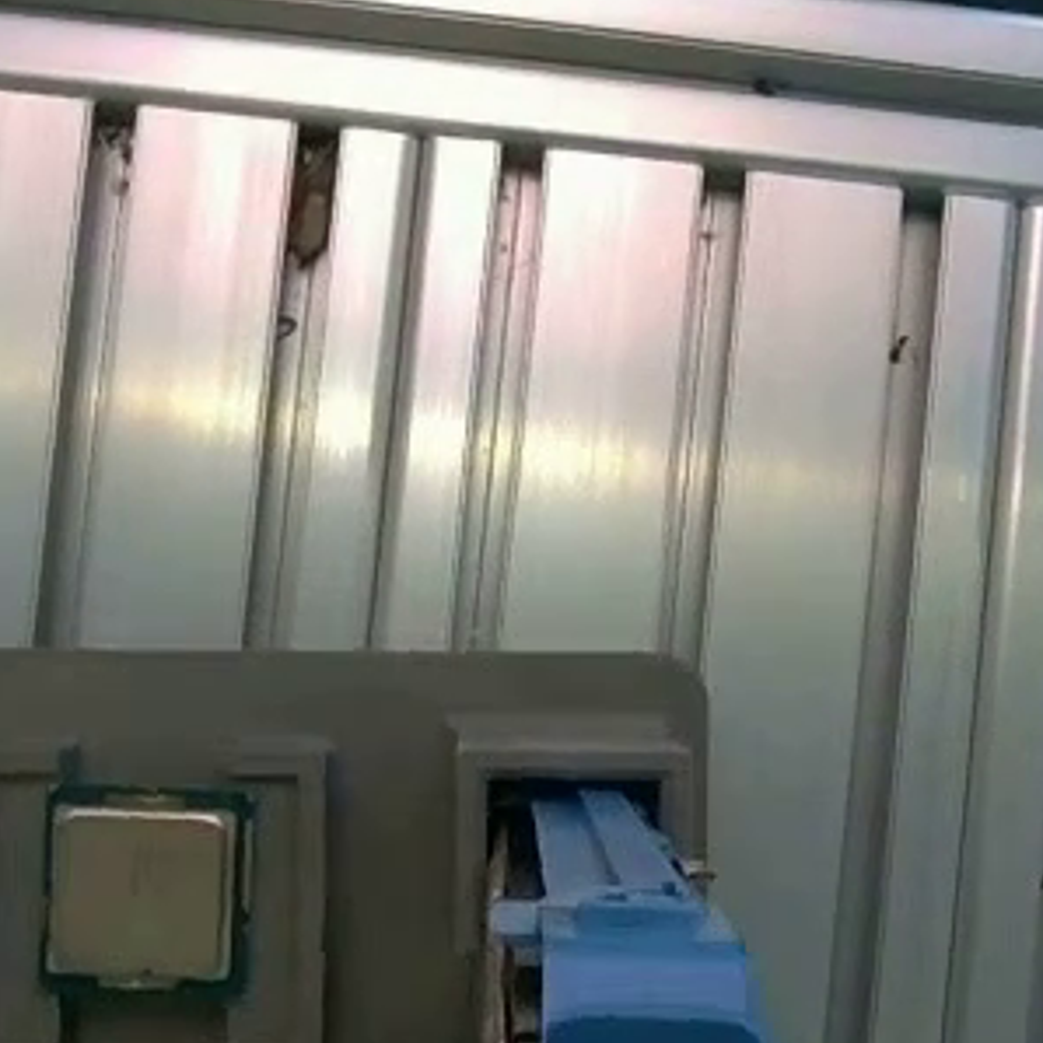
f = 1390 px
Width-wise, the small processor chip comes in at 3.4 centimeters.
